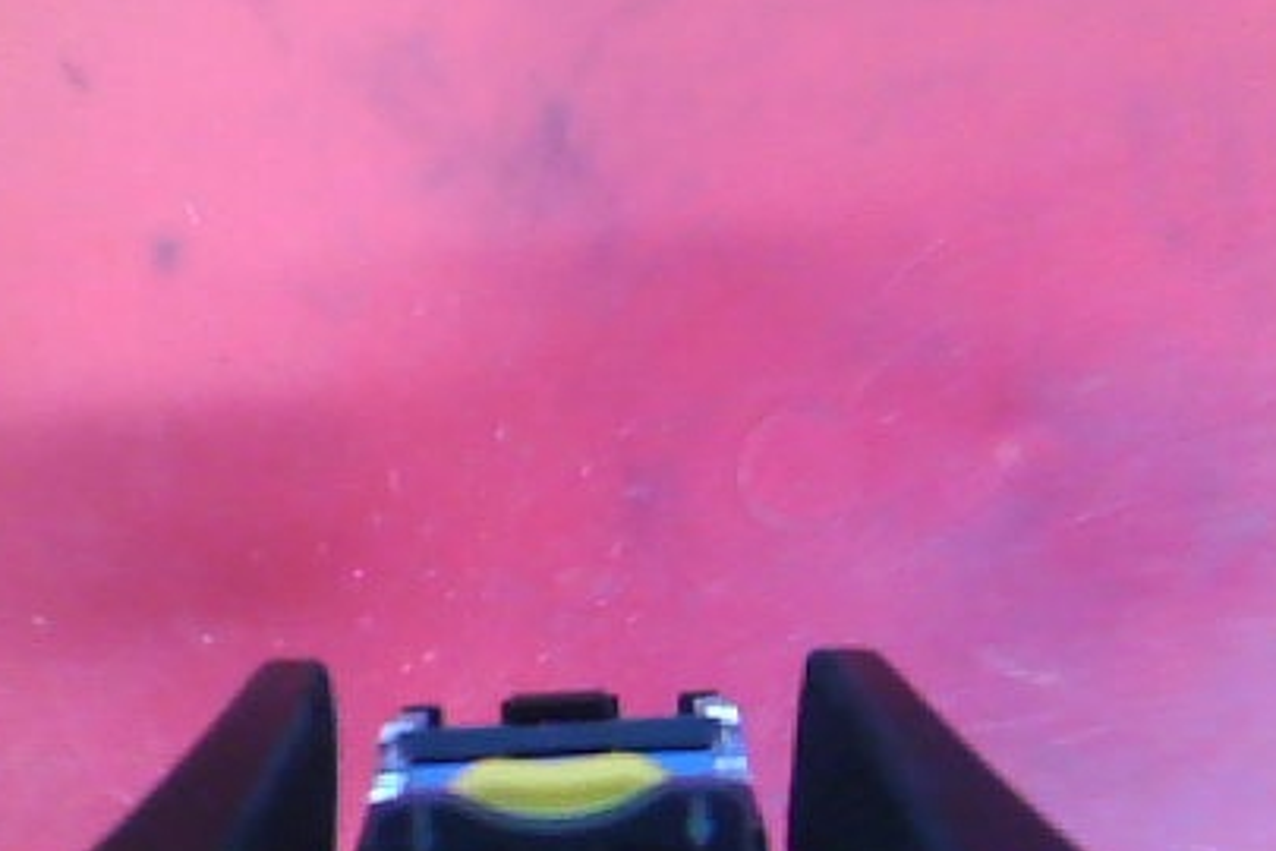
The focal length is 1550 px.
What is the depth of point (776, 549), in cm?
20.3
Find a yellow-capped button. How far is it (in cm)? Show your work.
Location: (518, 786)
Edge pixels: (455, 791), (666, 781)
Size in pixels = sqrt((666 - 455)^2 + (791 - 781)^2) = 211 px
True size ≈ 1.4 cm
Distance from the camera = focal length * true size / size in pixels = 1550 * 1.4 / 211 = 10.3 cm
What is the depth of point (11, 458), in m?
0.20
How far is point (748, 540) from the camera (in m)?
0.20
